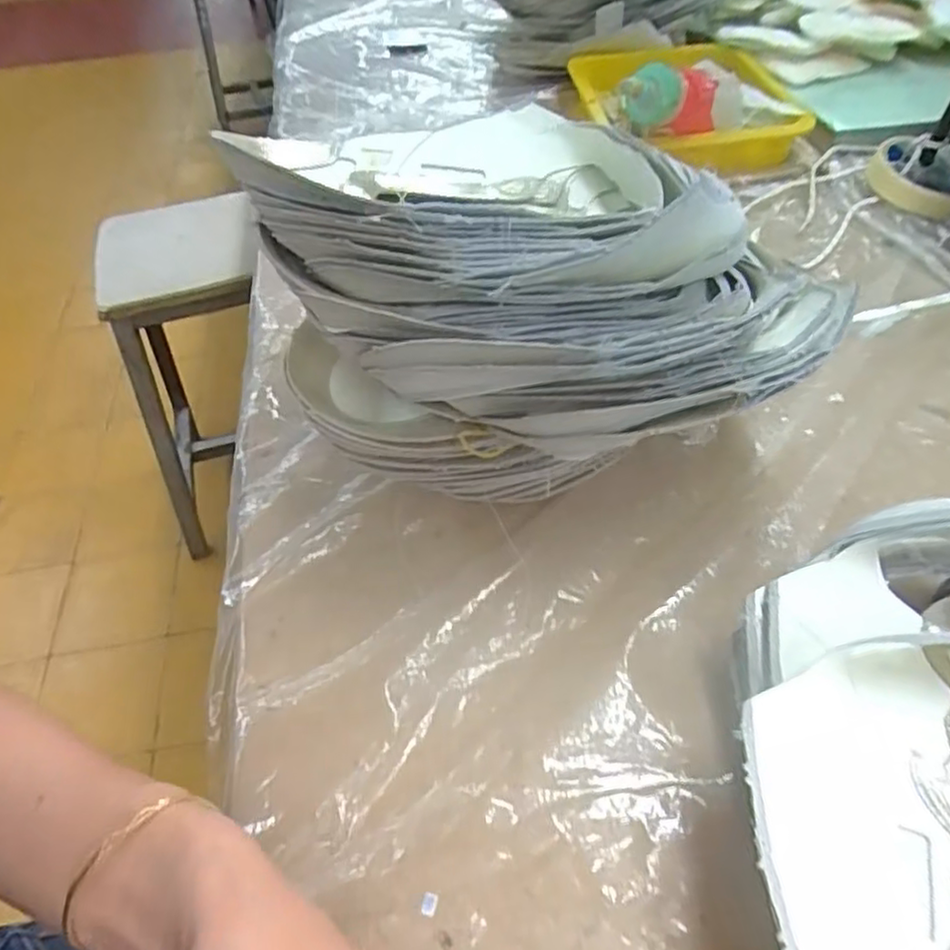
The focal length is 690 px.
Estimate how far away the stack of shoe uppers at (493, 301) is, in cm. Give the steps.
Edge pixels: (289, 343), (853, 297)
Physical size ≈ 27.1 cm
Size in the image = sqrt((853 - 289)^2 + (343 - 297)^2) = 566 px
Depth = focal length * physical size / size in the image = 690 * 27.1 / 566 = 33.0 cm
